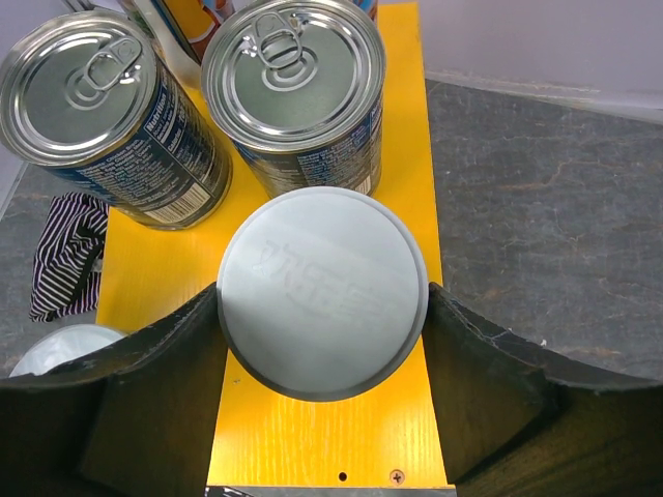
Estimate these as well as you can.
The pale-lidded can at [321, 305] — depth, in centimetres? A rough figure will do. It's 12 cm away.
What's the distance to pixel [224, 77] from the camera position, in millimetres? Roughly 189 mm from the viewpoint.
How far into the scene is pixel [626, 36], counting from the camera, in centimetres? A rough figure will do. Roughly 53 cm from the viewpoint.
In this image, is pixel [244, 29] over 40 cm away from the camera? no
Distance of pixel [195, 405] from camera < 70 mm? no
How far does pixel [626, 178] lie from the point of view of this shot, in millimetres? Estimated at 612 mm.
